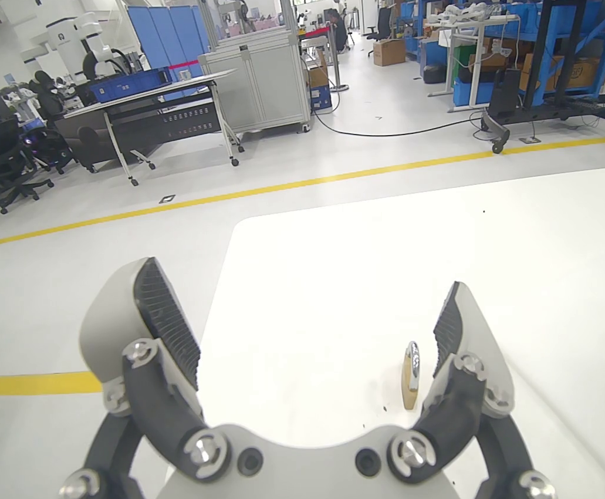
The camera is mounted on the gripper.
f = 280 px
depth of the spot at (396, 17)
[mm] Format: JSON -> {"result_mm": 4921}
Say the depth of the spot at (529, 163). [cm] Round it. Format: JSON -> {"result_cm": 179}
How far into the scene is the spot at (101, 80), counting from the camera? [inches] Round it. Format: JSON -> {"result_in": 97}
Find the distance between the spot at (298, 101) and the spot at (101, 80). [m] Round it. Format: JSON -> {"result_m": 1.76}
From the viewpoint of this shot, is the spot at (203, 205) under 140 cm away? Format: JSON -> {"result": false}
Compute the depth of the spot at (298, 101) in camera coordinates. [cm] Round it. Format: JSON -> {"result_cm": 290}
